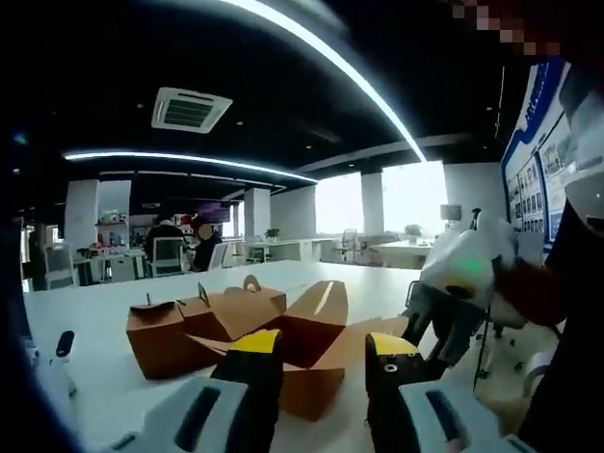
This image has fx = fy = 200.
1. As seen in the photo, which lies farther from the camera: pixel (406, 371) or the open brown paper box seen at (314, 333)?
The open brown paper box seen at (314, 333).
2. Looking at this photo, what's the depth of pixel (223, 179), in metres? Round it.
5.02 m.
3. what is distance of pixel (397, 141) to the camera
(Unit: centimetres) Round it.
335 cm.
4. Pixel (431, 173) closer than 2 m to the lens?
No.
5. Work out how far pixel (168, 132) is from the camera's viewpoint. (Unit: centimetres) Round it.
235 cm.
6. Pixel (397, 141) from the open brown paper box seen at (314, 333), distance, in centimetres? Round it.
401 cm.
